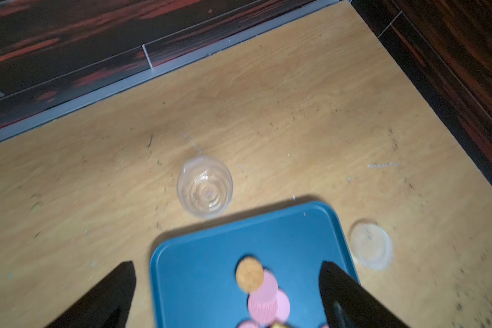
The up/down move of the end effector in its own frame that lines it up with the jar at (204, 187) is 0.093 meters down.
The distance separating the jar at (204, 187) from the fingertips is 0.232 meters.
